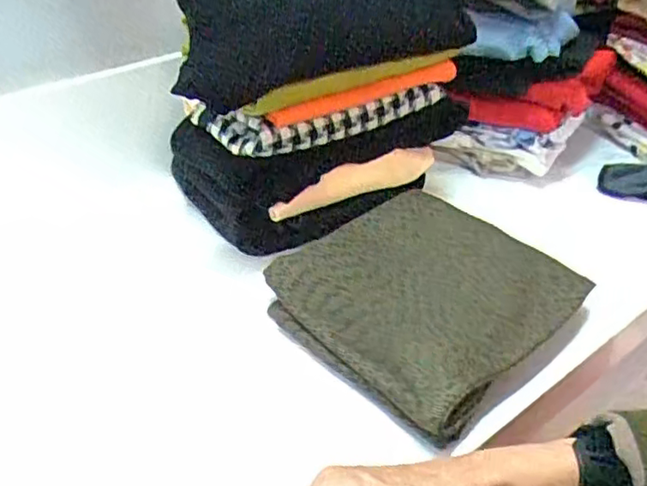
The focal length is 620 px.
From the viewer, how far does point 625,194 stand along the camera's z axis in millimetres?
706

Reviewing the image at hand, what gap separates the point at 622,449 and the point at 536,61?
43.9 centimetres

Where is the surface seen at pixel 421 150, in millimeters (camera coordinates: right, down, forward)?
(106, -100, 668)

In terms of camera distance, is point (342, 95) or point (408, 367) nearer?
point (408, 367)

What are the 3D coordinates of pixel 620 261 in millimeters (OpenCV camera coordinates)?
(361, 22, 746)

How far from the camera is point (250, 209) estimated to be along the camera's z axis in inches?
24.18

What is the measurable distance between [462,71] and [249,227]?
276 millimetres

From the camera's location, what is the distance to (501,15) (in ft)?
2.120

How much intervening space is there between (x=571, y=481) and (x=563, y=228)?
0.477 metres

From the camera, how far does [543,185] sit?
0.727 meters

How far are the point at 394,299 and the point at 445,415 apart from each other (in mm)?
133

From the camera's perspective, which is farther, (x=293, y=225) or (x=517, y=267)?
(x=293, y=225)

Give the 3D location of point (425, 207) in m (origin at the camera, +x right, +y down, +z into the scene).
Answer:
(0.097, -0.034, 0.585)

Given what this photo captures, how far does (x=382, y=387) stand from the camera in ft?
1.484

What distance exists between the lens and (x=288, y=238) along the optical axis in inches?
24.77

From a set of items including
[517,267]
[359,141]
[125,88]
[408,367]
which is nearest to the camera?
[408,367]

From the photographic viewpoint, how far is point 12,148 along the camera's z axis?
742mm

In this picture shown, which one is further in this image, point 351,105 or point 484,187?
point 484,187

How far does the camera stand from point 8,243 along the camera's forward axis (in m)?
0.704

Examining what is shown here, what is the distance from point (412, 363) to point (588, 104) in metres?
0.458

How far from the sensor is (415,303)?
522 millimetres

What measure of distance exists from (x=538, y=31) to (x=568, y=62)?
0.062m

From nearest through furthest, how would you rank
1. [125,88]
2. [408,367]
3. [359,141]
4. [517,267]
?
[408,367], [517,267], [359,141], [125,88]
